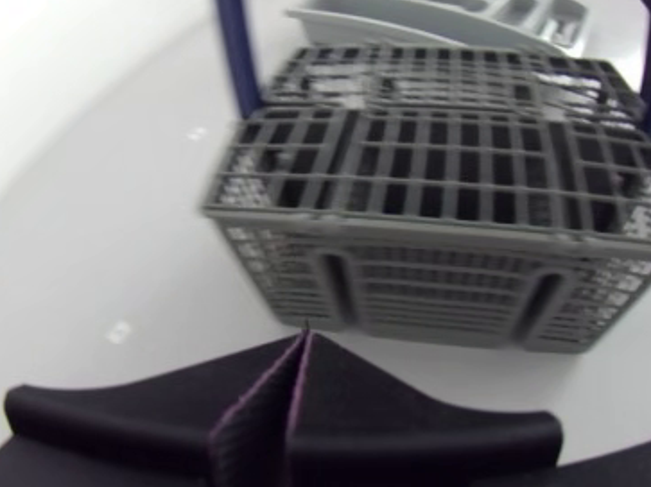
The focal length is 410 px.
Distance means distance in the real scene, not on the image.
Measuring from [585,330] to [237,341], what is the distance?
0.719 feet

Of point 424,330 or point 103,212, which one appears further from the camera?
point 103,212

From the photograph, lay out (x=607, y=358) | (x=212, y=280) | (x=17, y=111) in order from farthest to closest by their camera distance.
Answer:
(x=17, y=111)
(x=212, y=280)
(x=607, y=358)

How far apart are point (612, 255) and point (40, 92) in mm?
666

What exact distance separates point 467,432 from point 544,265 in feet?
0.467

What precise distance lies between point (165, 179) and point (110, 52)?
0.338 meters

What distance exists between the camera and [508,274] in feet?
0.553

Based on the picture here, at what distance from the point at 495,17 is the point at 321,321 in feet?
1.404

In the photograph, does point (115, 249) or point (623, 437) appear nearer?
point (623, 437)

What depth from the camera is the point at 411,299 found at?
0.677ft

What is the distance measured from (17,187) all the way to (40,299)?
25.4cm

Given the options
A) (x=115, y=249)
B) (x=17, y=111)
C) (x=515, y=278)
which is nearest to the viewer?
(x=515, y=278)

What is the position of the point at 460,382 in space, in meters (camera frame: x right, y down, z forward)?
(0.079, 0.083, 0.222)

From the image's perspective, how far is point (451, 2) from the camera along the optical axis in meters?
0.510

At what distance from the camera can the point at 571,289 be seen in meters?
0.166

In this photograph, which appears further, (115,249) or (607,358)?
(115,249)

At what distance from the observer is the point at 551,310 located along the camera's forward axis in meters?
0.183

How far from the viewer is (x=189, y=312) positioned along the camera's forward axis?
0.286 meters

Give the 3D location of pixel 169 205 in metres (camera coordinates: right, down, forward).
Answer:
(-0.146, -0.036, 0.360)

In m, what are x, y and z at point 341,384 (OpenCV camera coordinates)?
(0.003, 0.024, 0.067)

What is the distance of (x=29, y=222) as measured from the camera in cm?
39.9

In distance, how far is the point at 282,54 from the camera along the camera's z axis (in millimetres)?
499

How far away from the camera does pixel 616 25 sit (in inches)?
17.64
